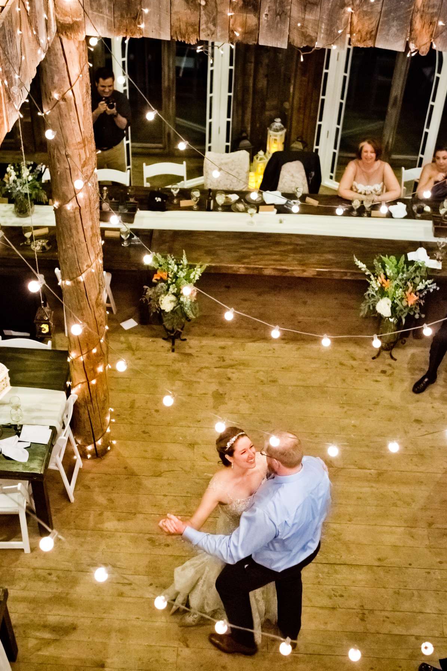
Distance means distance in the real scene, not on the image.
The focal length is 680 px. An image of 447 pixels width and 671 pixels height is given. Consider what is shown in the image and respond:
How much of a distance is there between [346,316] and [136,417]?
2.32m

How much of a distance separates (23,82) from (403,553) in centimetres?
353

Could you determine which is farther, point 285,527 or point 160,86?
point 160,86

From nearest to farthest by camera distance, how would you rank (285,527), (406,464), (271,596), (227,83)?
(285,527)
(271,596)
(406,464)
(227,83)

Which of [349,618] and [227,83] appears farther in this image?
[227,83]

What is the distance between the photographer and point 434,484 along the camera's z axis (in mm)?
4892

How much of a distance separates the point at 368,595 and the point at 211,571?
3.47 ft

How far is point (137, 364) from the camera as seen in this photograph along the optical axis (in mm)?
5768

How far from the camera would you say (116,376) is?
563cm

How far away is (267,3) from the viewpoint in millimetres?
3634

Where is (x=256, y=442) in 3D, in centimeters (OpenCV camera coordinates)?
(24, 79, 503)

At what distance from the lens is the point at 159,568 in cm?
422

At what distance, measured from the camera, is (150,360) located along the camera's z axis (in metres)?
5.81

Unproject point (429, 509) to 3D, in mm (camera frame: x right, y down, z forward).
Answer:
(1420, 1197, 4714)

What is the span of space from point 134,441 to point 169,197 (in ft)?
7.66

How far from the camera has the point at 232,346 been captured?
238 inches

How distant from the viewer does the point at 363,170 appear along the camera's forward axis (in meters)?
6.28

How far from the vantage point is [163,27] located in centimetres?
367

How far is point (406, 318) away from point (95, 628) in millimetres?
3668

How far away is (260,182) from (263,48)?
146 centimetres

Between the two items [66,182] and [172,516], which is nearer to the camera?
[172,516]

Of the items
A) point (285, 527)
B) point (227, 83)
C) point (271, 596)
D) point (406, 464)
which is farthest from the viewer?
point (227, 83)

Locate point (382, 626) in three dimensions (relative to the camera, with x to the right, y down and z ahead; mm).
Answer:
(939, 1717, 4006)
